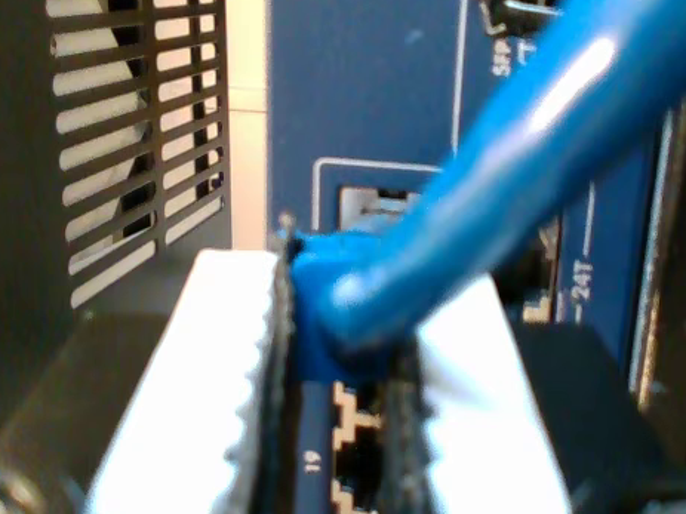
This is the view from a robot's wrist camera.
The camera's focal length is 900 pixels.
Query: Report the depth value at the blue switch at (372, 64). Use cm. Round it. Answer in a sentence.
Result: The camera is separated from the blue switch at (372, 64) by 11 cm.
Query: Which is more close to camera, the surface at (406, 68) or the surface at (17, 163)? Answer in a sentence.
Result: Measured from the camera, the closer of the surface at (406, 68) and the surface at (17, 163) is the surface at (406, 68).
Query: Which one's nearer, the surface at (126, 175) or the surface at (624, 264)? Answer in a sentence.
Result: Of the surface at (126, 175) and the surface at (624, 264), nearest the camera position is the surface at (624, 264).
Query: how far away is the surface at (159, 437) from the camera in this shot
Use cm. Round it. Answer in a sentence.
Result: The distance between the camera and the surface at (159, 437) comes out to 7 cm.
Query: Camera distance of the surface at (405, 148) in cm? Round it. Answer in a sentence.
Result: The estimated depth of the surface at (405, 148) from the camera is 11 cm.
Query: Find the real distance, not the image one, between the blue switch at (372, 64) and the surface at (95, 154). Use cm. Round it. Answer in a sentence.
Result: Between the blue switch at (372, 64) and the surface at (95, 154), the distance is 29 cm.
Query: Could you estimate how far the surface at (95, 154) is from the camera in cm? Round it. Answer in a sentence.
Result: Measured from the camera, the surface at (95, 154) is 38 cm away.
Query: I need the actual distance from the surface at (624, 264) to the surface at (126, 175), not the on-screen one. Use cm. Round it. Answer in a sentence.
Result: The segment joining the surface at (624, 264) and the surface at (126, 175) has a length of 32 cm.
